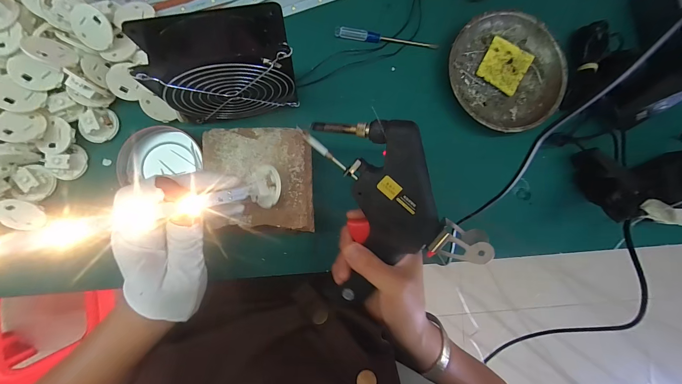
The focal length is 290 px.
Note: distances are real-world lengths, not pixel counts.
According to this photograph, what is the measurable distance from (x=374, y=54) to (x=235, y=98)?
176 millimetres

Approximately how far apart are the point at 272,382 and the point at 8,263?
194mm

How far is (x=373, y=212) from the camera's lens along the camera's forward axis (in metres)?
0.26

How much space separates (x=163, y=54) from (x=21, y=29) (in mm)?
176

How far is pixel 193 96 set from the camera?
0.26 meters

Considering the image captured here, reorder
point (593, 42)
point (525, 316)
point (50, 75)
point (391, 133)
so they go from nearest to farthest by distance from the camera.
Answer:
point (391, 133) < point (50, 75) < point (593, 42) < point (525, 316)

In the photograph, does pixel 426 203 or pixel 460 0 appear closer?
pixel 426 203

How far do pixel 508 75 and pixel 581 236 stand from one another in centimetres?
22.5

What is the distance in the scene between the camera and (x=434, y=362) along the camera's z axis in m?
0.29

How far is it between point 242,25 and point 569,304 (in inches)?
22.02

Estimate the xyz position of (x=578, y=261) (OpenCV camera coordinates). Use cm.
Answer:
(33.6, 9.9, 40.7)

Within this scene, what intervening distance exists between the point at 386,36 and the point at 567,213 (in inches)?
12.36

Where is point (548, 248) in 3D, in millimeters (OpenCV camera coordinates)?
(267, 73, 370)

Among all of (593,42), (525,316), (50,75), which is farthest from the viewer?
(525,316)

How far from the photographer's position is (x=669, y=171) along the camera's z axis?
1.102ft

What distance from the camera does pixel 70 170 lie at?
0.30m

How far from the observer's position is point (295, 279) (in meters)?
0.33

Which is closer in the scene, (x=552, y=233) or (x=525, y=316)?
(x=552, y=233)

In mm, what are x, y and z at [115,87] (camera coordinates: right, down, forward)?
(-232, -107, 296)

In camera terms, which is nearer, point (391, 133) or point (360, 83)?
point (391, 133)

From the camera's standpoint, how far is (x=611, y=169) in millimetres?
332

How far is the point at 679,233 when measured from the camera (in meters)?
0.54

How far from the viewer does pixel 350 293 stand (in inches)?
11.21
